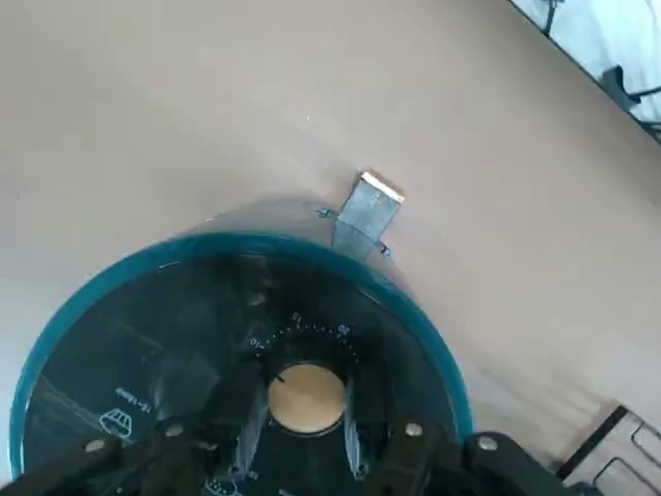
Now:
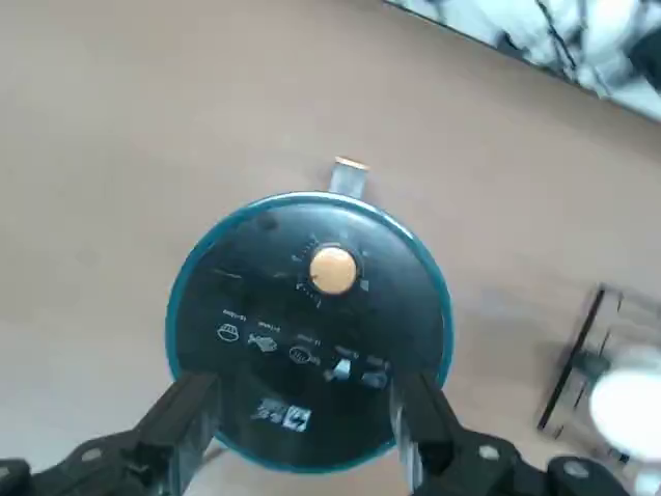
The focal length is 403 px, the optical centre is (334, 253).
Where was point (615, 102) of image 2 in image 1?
out of view
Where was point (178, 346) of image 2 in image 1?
[32, 423]
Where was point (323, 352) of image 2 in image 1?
[257, 491]
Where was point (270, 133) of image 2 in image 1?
[288, 104]
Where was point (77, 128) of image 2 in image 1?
[37, 18]
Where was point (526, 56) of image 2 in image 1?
[634, 108]
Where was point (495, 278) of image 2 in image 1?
[504, 360]
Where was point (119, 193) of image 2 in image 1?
[75, 122]
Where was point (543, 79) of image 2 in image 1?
[643, 141]
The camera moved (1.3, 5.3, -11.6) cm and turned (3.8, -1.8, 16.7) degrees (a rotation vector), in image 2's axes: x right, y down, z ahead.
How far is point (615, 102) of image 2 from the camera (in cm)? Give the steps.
In image 1: out of view, so can't triangulate
Depth by eye ~ 54.1 cm
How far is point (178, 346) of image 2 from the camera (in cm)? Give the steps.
In image 1: (32, 423)
Lens distortion: small
With the camera's turn undone = (32, 423) rotated by (-3.8, 1.8, -16.7) degrees = (106, 531)
Shift in y = 531 - 346 = 185 px
Pixels from centre = 531 - 253 = 278 px
Depth = (focal length * move down - pixels from centre * move ahead) / shift = (403 * 5.3 - 278 * (-11.6)) / 185 = (2135.9 - (-3224.8)) / 185 = 5360.7 / 185 = 29.0 cm
